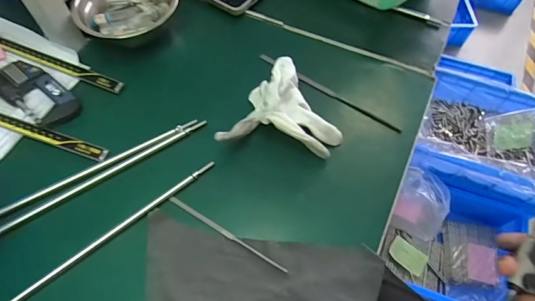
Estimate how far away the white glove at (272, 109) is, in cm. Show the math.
Endpoints: (289, 56), (219, 141)
True size: about 12.0 cm
Apparent size = sqrt((289 - 219)^2 + (141 - 56)^2) = 110 px
Focal length: about 360 px
Depth = focal length * true size / apparent size = 360 * 12.0 / 110 = 39.3 cm
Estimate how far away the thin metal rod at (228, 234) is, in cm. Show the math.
Endpoints: (170, 197), (287, 272)
True size: about 13.6 cm
Apparent size = sqrt((287 - 170)^2 + (272 - 197)^2) = 139 px
Depth = focal length * true size / apparent size = 360 * 13.6 / 139 = 35.2 cm
